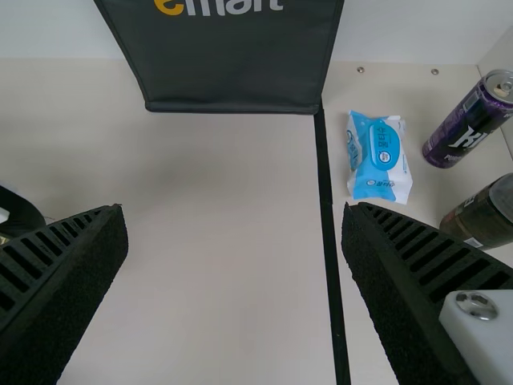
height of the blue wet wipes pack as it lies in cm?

6.0 cm

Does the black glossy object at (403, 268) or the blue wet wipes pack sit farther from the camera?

the blue wet wipes pack

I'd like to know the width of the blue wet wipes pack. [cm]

8.1 cm

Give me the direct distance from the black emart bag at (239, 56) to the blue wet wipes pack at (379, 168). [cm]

25.1 cm

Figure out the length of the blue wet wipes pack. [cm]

12.2 cm

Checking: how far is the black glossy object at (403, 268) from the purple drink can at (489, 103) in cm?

40.6 cm

